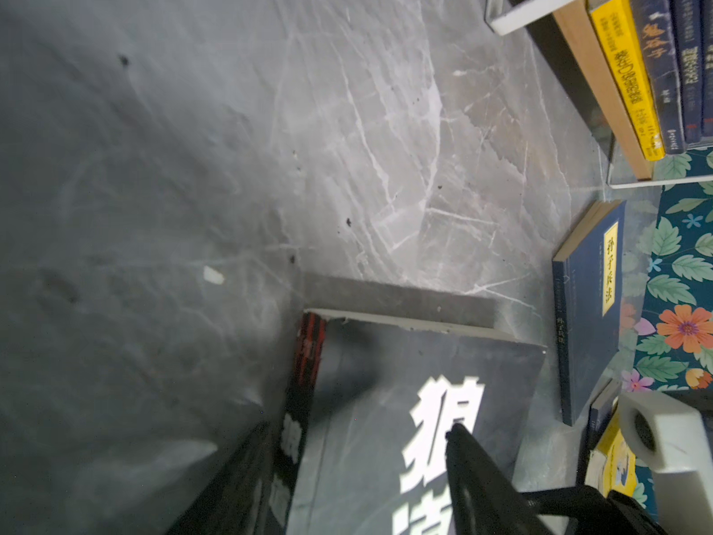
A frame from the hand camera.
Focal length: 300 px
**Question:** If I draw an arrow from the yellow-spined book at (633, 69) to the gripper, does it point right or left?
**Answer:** Left

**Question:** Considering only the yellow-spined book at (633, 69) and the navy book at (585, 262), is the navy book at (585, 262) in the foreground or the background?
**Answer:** The background

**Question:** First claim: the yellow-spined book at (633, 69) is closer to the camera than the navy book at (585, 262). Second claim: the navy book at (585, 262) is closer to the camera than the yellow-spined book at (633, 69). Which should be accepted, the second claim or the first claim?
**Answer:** The first claim

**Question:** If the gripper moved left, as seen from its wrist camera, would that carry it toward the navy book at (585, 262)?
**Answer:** No

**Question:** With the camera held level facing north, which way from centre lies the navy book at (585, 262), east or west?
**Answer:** East

